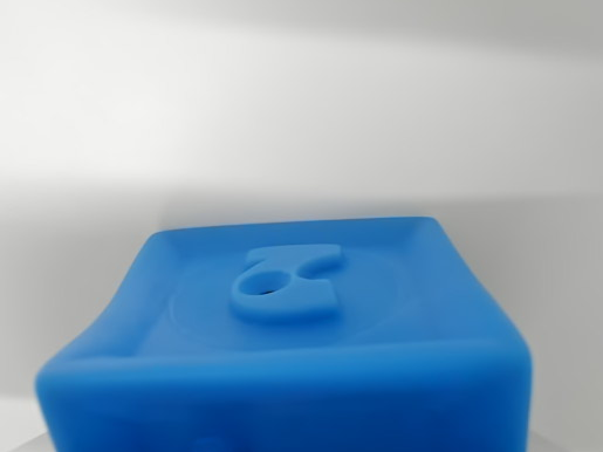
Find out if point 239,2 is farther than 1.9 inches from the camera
yes
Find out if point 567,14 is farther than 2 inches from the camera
yes
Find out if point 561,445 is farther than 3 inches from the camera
yes
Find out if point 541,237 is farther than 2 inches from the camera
yes
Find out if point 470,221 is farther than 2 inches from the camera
yes
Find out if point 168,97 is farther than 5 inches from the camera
no
